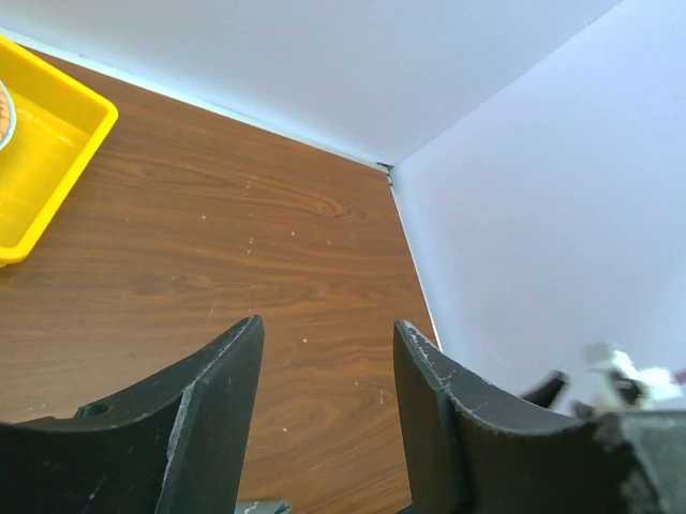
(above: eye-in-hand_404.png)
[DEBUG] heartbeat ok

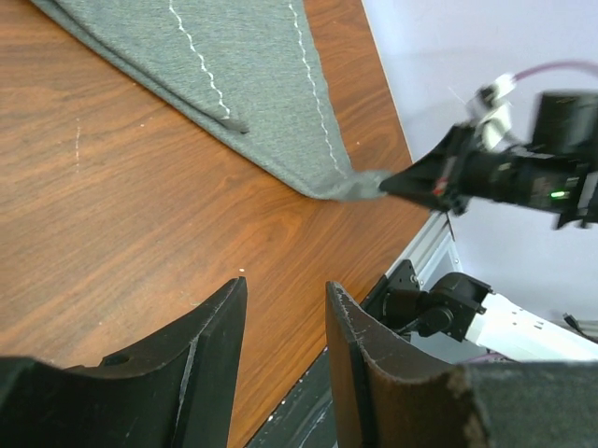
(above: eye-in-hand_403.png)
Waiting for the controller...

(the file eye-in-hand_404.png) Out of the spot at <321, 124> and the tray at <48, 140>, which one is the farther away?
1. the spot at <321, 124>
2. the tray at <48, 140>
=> 1.
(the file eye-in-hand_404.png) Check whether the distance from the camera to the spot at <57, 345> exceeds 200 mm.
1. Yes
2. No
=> 1.
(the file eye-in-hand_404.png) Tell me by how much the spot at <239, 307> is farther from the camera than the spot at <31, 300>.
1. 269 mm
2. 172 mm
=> 2.
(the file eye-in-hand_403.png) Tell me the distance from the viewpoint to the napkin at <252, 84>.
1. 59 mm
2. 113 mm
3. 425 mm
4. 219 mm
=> 3.
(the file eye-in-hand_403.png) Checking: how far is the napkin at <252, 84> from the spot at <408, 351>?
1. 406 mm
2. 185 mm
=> 1.
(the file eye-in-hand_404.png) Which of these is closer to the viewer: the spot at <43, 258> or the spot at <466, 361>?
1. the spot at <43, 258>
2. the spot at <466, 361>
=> 1.
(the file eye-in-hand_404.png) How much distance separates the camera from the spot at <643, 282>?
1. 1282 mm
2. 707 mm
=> 2.
